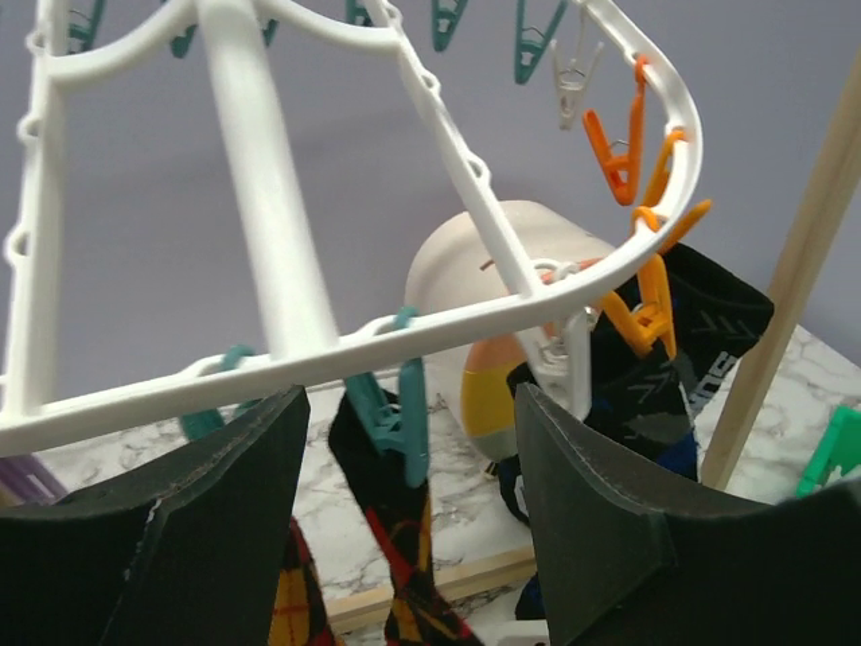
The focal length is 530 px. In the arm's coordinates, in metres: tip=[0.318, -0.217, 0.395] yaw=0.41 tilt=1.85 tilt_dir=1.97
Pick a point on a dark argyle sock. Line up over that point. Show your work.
Dark argyle sock: pixel (396, 510)
Spot straight below the gripper: (422, 566)
Error right in the image ~ -0.009 m
Error up in the image ~ 0.007 m
Image right, in the arm's axes = (cos(yaw), sin(yaw)) = (cos(0.41), sin(0.41)) = (0.917, 0.399)
Image up, in the arm's axes = (-sin(yaw), cos(yaw)) = (-0.399, 0.917)
Move = error right * image right + error up * image up = -0.009 * (0.917, 0.399) + 0.007 * (-0.399, 0.917) = (-0.011, 0.003) m
New position = tip + move = (0.318, -0.217) + (-0.011, 0.003) = (0.307, -0.214) m
Length of the move = sqrt((-0.011)**2 + 0.003**2) = 0.011 m
Lined up before moving (within 0.02 m)? 0.011 < 0.02, so yes
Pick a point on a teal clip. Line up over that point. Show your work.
Teal clip: pixel (393, 429)
Spot straight below the gripper: (422, 566)
Error right in the image ~ -0.008 m
Error up in the image ~ 0.014 m
Image right, in the arm's axes = (cos(yaw), sin(yaw)) = (cos(0.41), sin(0.41)) = (0.917, 0.399)
Image up, in the arm's axes = (-sin(yaw), cos(yaw)) = (-0.399, 0.917)
Move = error right * image right + error up * image up = -0.008 * (0.917, 0.399) + 0.014 * (-0.399, 0.917) = (-0.013, 0.010) m
New position = tip + move = (0.318, -0.217) + (-0.013, 0.010) = (0.305, -0.207) m
Length of the move = sqrt((-0.013)**2 + 0.010**2) = 0.016 m
Lined up before moving (within 0.02 m)? 0.016 < 0.02, so yes
